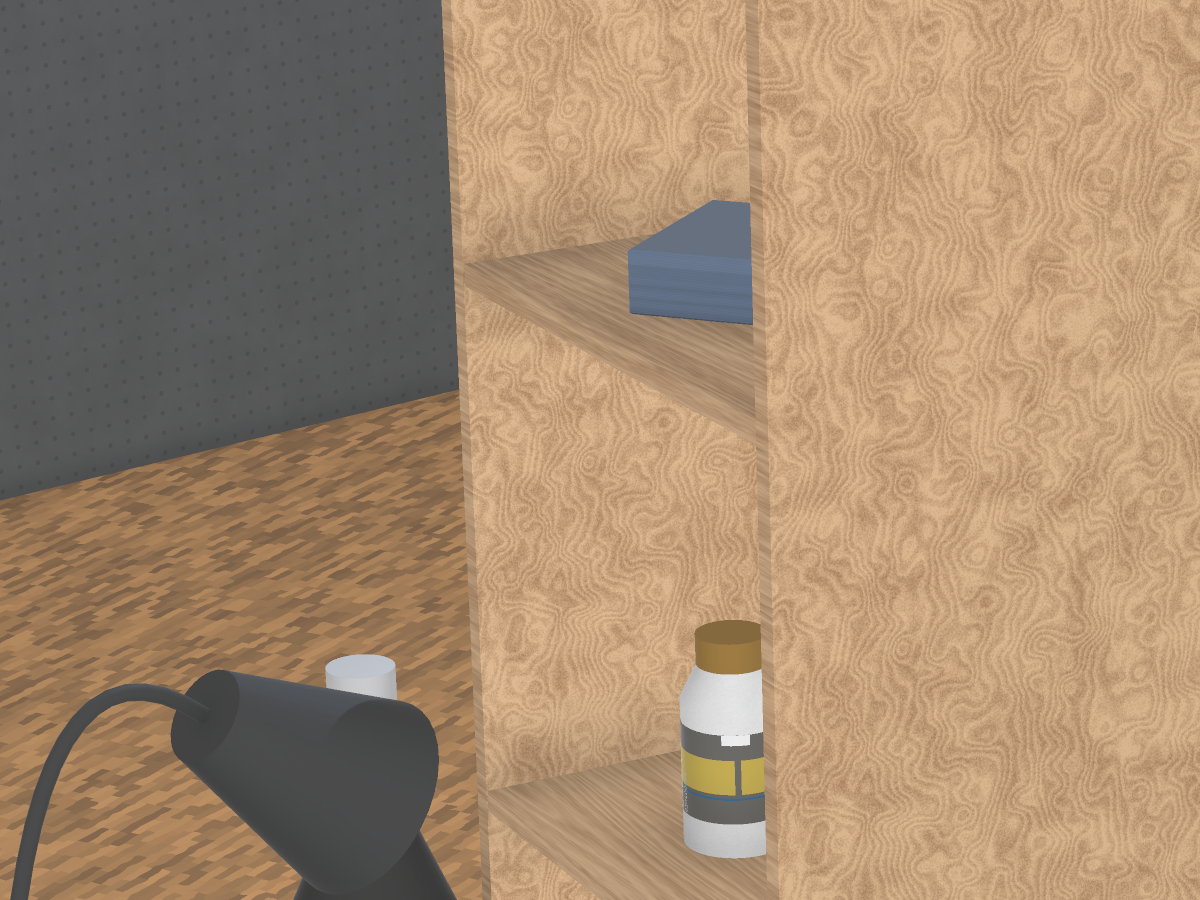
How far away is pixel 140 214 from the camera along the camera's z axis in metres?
5.175

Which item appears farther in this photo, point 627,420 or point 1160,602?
point 627,420

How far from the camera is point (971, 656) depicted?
5.406 ft

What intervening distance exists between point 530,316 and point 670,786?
0.240 m

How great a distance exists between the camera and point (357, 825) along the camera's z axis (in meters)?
1.760

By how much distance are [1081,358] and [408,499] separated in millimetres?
3487

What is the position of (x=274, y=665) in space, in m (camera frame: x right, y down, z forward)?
(-0.340, 0.225, 4.578)

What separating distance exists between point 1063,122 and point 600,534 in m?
0.357

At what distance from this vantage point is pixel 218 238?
5.248 metres

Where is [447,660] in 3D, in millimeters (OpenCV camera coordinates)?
(-159, 220, 4574)

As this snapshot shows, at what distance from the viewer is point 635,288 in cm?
172.7

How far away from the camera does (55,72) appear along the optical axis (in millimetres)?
5062

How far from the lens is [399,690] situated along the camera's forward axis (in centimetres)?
449.4

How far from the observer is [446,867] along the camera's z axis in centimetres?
404.6

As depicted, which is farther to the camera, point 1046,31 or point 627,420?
point 627,420

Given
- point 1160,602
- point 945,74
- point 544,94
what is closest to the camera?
point 945,74

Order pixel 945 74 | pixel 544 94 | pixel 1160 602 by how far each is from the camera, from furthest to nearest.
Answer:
1. pixel 544 94
2. pixel 1160 602
3. pixel 945 74

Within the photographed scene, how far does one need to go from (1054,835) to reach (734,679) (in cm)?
16.6

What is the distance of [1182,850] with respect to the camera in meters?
1.716

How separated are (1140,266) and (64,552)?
342.1cm

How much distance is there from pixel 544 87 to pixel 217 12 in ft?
11.201

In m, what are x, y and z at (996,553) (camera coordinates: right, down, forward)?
(0.149, 0.039, 1.640)
